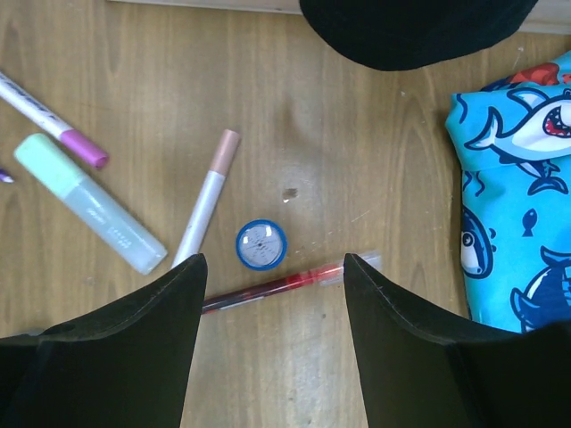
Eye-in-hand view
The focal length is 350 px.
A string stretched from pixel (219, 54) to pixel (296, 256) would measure 153 mm.
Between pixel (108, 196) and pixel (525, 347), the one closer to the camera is pixel (525, 347).
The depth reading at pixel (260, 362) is 244 mm.
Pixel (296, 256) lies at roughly 246 mm from the camera.
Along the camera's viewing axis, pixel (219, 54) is 248 mm out.
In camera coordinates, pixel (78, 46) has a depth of 246 mm.
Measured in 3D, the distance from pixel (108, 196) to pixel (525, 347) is 245 mm.
